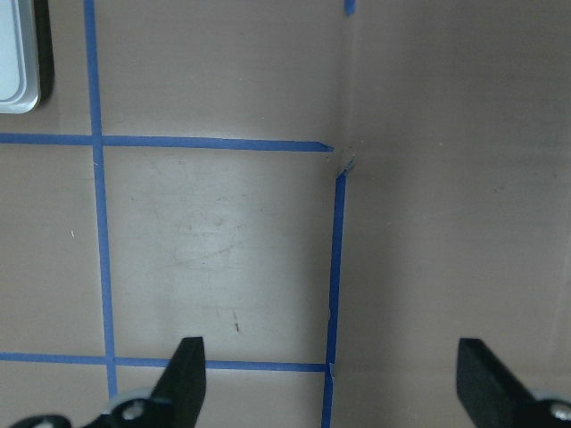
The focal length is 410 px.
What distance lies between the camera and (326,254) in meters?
0.422

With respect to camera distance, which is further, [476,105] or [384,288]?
[384,288]

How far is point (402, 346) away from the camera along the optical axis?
44.2 centimetres

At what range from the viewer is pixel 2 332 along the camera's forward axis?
0.435 m

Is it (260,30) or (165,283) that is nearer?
(260,30)

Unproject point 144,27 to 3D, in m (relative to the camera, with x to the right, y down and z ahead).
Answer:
(-0.132, -0.173, 0.380)

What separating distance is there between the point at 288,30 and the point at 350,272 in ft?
0.793

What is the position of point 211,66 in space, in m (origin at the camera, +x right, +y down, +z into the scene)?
(-0.072, -0.139, 0.386)

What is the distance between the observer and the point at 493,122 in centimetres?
39.8

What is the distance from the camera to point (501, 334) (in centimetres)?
43.9

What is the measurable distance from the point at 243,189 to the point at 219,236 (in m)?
0.054

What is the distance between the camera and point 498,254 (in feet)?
1.387

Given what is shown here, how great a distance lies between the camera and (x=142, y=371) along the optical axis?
1.460 ft

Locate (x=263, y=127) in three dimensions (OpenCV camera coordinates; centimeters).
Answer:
(-2.3, -8.5, 39.7)

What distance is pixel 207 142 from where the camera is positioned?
400 millimetres

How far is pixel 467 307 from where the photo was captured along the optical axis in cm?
43.4

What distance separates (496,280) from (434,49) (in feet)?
0.787

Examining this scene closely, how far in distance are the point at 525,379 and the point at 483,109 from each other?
29.6 centimetres

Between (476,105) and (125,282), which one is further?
(125,282)

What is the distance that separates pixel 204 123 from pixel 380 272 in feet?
0.755

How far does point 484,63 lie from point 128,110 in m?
0.338
